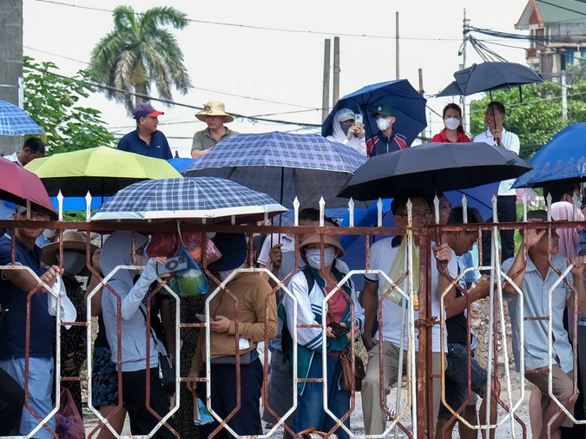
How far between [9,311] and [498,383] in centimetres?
284

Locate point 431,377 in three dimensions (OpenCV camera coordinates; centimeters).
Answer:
(80, 91, 1273)

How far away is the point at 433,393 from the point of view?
42.4ft

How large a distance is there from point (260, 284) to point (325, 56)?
2101 inches

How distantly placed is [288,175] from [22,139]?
5.53m

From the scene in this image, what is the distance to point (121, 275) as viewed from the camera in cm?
1251

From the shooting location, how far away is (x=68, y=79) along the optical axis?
24802 millimetres

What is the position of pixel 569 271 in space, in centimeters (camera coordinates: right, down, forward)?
(157, 30, 1266)

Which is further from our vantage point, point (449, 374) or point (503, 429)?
point (503, 429)

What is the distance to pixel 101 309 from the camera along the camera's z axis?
1308 centimetres

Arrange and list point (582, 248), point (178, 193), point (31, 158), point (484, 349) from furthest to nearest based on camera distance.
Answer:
point (484, 349) → point (31, 158) → point (582, 248) → point (178, 193)

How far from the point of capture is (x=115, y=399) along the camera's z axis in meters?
12.8

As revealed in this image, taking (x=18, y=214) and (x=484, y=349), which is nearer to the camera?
(x=18, y=214)

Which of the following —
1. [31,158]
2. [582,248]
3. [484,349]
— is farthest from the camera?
[484,349]

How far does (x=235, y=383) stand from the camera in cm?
1252

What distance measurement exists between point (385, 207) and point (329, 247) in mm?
3959

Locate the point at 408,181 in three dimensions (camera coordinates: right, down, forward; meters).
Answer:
(0.68, -0.22, 13.10)

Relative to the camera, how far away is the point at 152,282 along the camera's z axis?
1191 centimetres

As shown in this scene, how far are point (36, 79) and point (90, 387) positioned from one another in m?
12.6

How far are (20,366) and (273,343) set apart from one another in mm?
2052

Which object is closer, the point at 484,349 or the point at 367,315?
the point at 367,315

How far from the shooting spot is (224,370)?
12.5 meters

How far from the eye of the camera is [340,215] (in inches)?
710
